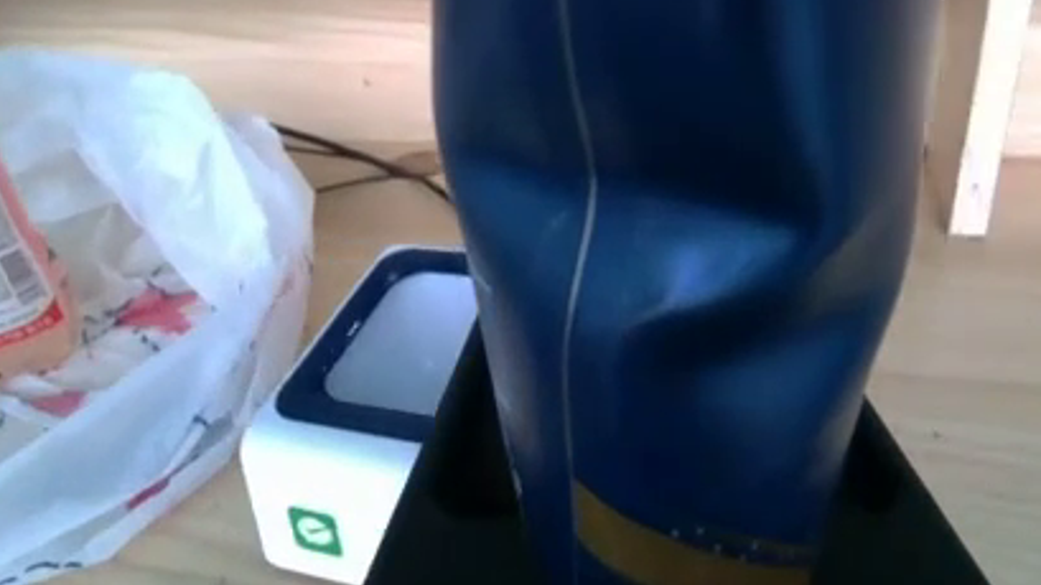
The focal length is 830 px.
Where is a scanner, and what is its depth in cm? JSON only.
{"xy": [375, 436], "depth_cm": 24.4}
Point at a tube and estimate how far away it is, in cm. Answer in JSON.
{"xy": [696, 222], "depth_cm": 5.1}
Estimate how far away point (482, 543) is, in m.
0.076
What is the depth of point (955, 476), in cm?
28.9
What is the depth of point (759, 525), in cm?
6.2
